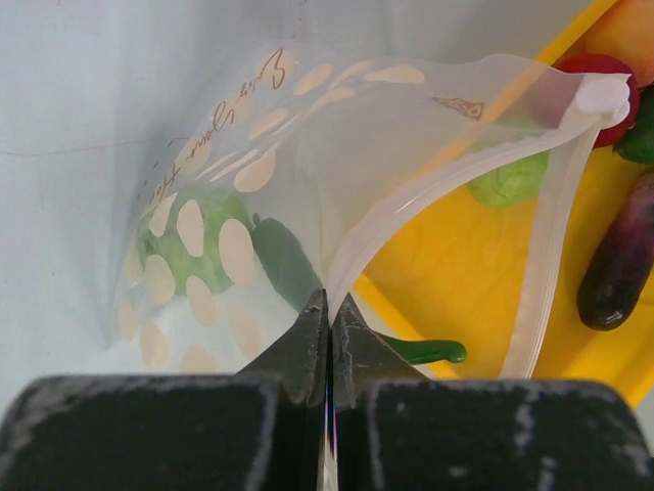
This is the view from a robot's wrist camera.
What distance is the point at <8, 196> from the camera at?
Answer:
approx. 310 mm
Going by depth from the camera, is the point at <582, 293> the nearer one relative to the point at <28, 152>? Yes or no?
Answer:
no
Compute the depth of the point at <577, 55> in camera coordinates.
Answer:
approx. 335 mm
